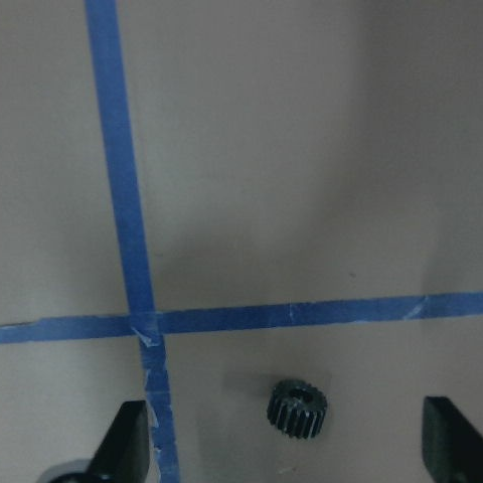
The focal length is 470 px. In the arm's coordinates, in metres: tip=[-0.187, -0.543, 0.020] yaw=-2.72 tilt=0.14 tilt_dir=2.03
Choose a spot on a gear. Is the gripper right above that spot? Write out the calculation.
Gear: pixel (298, 405)
Going straight down, the gripper lands at: (277, 368)
Gap right in the picture ≈ 0.008 m
Gap up in the picture ≈ -0.009 m
Picture right, in the arm's axes = (cos(yaw), sin(yaw)) = (cos(-2.72), sin(-2.72)) = (-0.912, -0.409)
Picture up, in the arm's axes = (-sin(yaw), cos(yaw)) = (0.409, -0.912)
Move = gap right · picture right + gap up · picture up = 0.008 · (-0.912, -0.409) + (-0.009) · (0.409, -0.912) = (-0.011, 0.005) m
Target = tip + move = (-0.187, -0.543) + (-0.011, 0.005) = (-0.198, -0.538) m
Distance to move = √((-0.011)² + 0.005²) = 0.012 m
Lined up (within 0.02 m)? 0.012 < 0.02, so yes
